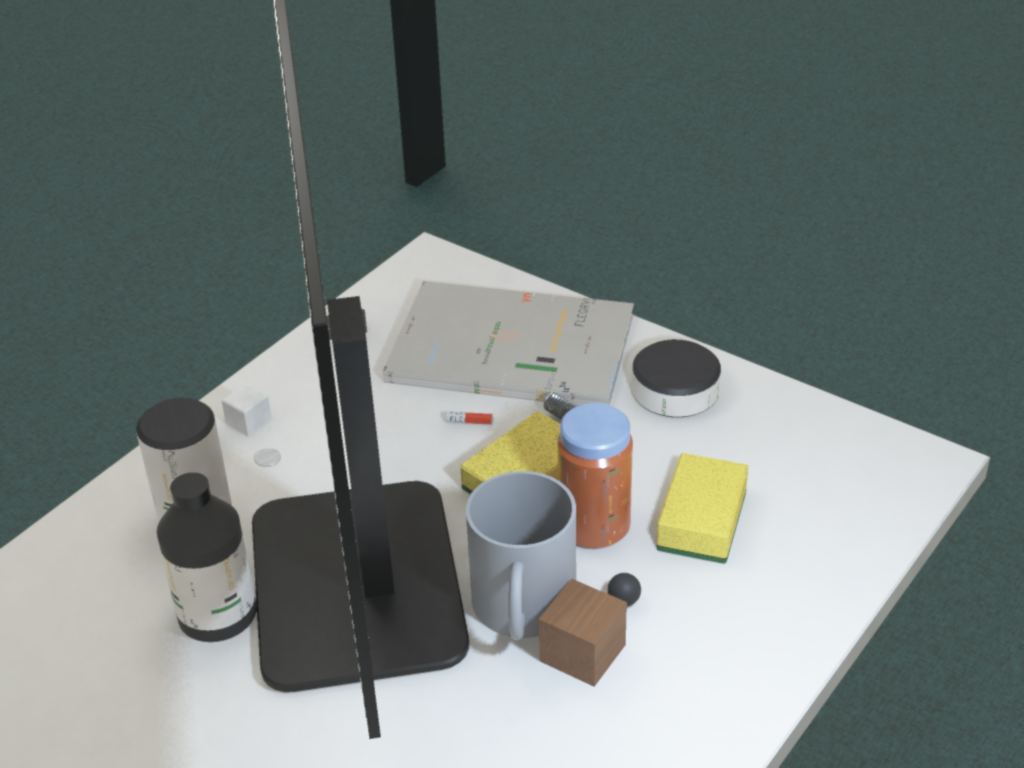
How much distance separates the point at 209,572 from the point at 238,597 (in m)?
0.05

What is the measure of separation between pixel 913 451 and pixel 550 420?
337mm

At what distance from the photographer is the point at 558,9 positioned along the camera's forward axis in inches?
155.56

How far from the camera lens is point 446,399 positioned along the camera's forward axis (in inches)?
59.69

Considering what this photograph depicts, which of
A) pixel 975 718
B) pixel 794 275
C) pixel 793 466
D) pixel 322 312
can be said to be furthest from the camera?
pixel 794 275

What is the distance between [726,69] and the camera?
3683mm

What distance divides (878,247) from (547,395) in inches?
69.45

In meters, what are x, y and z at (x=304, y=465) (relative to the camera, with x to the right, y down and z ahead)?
(-0.193, 0.076, 1.448)

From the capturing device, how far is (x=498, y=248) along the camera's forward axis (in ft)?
10.28

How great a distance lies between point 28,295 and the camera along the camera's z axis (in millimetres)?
3055

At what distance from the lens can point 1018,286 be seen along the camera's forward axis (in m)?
2.98

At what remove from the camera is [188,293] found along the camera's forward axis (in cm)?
304.5

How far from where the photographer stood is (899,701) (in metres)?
2.23

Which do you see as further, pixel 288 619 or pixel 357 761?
pixel 288 619

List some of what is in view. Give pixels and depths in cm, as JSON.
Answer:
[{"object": "bottle", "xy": [205, 562], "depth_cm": 122.6}, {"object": "can", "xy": [676, 378], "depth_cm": 147.6}]

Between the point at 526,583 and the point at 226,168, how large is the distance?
2.34 metres

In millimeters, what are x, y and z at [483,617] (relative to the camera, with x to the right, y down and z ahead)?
(-24, 193, 1285)

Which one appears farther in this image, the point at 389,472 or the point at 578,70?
the point at 578,70
